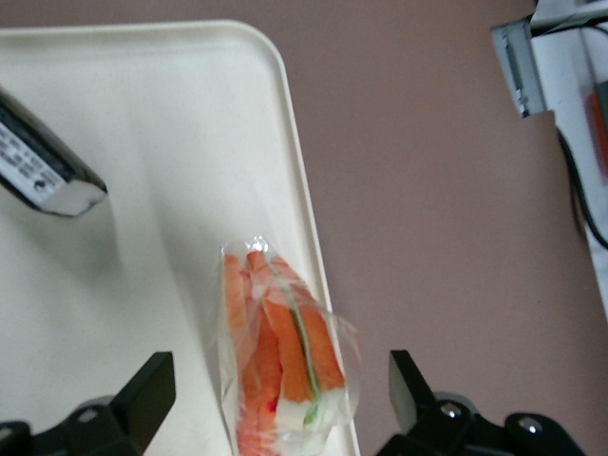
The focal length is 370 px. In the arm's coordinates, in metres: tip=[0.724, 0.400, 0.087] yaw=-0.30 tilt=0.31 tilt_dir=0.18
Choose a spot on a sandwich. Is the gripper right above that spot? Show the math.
Sandwich: pixel (281, 357)
Spot straight below the gripper: (285, 354)
Gap right in the image ≈ -0.003 m
Gap up in the image ≈ 0.001 m
Image right, in the arm's axes = (cos(yaw), sin(yaw)) = (cos(-0.30), sin(-0.30)) = (0.955, -0.296)
Image up, in the arm's axes = (-sin(yaw), cos(yaw)) = (0.296, 0.955)
Move = gap right · image right + gap up · image up = -0.003 · (0.955, -0.296) + 0.001 · (0.296, 0.955) = (-0.003, 0.002) m
New position = tip + move = (0.724, 0.400) + (-0.003, 0.002) = (0.721, 0.402) m
Distance to move = √((-0.003)² + 0.002²) = 0.004 m
Lined up (within 0.02 m)? 0.004 < 0.02, so yes
